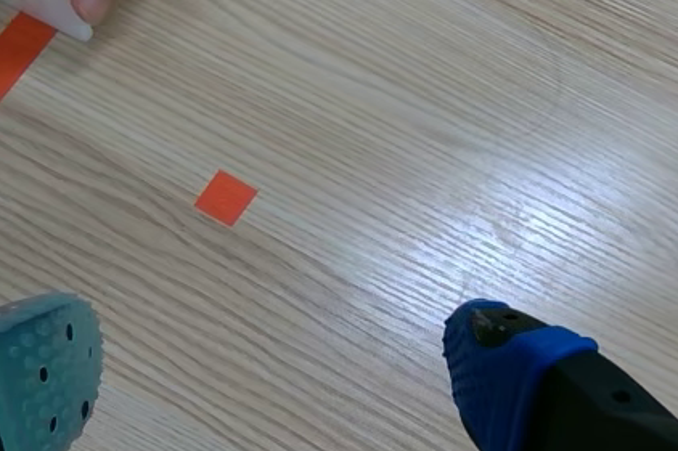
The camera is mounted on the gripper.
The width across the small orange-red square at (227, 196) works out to 2 cm.
